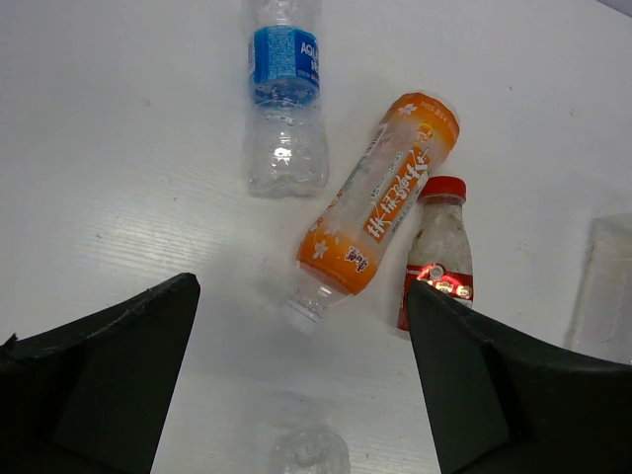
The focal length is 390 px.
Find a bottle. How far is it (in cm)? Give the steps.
Pixel: (286, 142)
Edge pixels: (251, 98), (319, 96)
Apparent size = √((319 - 251)² + (98 - 96)²) = 68 px
Actual size ≈ 5.5 cm
Distance = focal length · actual size / apparent size = 390 · 5.5 / 68 = 31.5 cm
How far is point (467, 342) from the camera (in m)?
0.089
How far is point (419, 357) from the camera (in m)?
0.131
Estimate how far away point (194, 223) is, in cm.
31.6
